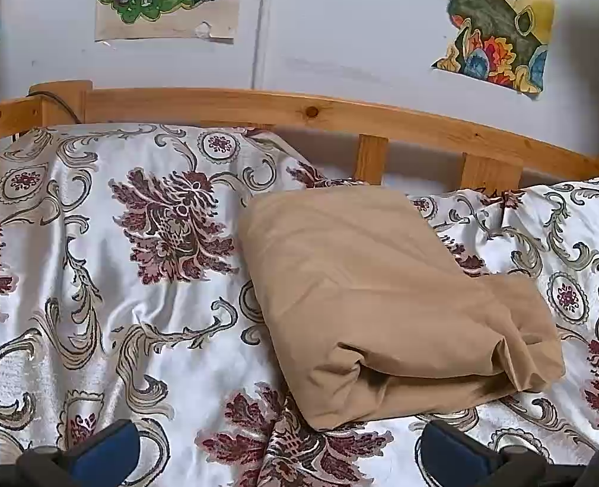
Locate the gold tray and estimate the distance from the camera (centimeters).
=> Not in frame
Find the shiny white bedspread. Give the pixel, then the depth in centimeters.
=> (40, 321), 26.5 cm
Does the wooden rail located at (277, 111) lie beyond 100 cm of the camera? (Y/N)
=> N
